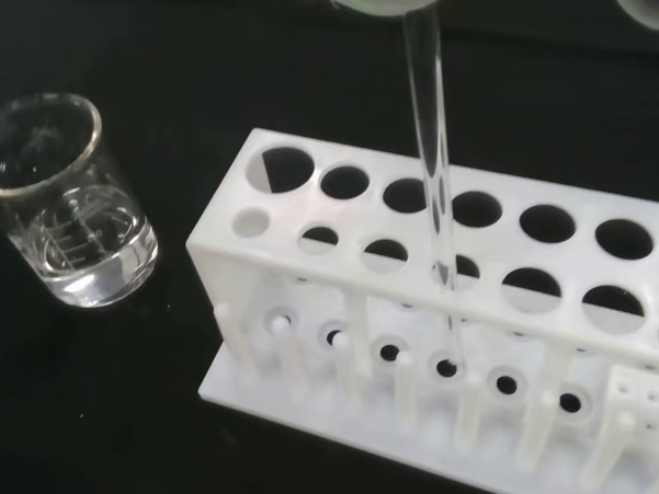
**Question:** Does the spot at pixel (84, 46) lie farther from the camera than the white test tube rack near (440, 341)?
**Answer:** Yes.

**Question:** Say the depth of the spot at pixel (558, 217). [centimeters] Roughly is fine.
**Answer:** Roughly 30 centimeters from the viewpoint.

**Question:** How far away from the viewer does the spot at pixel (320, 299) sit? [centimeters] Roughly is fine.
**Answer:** 36 centimeters or so.

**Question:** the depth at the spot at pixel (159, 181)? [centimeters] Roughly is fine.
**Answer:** The depth is 43 centimeters.

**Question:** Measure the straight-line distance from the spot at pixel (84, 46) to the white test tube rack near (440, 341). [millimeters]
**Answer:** It's about 367 millimeters.

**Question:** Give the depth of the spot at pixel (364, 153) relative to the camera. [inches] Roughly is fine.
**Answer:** It's about 12 inches away.

